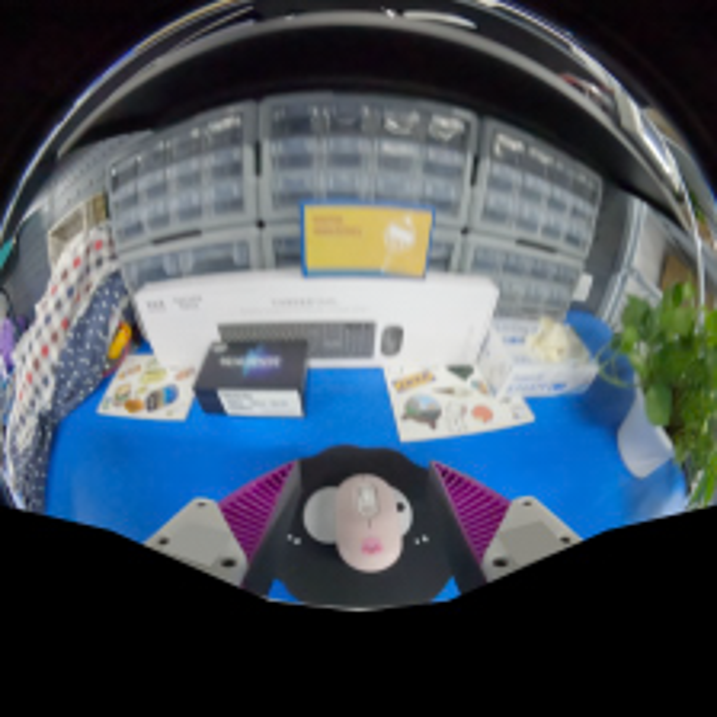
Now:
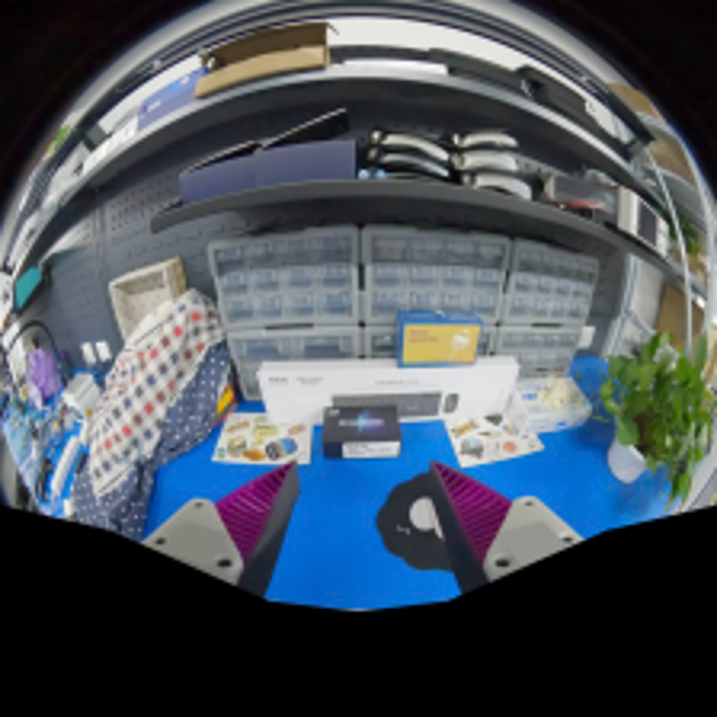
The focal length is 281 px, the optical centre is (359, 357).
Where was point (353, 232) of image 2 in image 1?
[249, 106]
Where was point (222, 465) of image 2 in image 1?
[106, 418]
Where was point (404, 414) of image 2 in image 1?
[320, 354]
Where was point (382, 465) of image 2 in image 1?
[280, 428]
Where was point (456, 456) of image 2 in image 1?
[395, 421]
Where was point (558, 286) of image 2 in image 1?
[551, 194]
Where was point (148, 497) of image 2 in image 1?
[47, 454]
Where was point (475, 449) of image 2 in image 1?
[427, 413]
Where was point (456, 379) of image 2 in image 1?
[397, 301]
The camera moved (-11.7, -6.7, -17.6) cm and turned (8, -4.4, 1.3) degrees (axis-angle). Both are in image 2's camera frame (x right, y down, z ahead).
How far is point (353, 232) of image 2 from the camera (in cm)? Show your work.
Same point in image 1: (249, 106)
Lens distortion: too large to triangulate
Depth by eye ≈ 44.5 cm
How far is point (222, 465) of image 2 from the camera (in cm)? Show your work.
Same point in image 1: (106, 418)
Lens distortion: too large to triangulate
Depth by eye ≈ 48.8 cm
